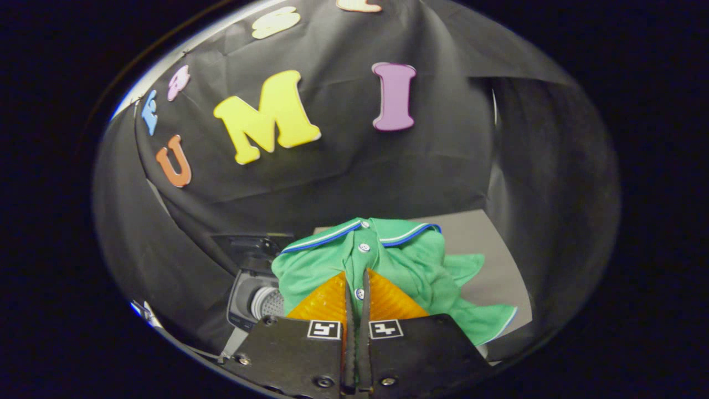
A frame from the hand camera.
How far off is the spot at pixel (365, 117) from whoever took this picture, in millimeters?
The spot at pixel (365, 117) lies at roughly 541 millimeters from the camera.
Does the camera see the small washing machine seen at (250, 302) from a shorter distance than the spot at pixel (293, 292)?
No
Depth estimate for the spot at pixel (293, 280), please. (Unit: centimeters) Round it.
The distance between the lens and the spot at pixel (293, 280) is 14 centimeters.
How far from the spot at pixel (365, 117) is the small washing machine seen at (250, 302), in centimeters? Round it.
The 3D distance between the small washing machine seen at (250, 302) and the spot at pixel (365, 117) comes to 89 centimeters.
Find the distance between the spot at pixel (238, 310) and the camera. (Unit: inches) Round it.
In camera coordinates, the spot at pixel (238, 310) has a depth of 16 inches.
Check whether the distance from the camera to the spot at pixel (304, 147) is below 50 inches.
Yes
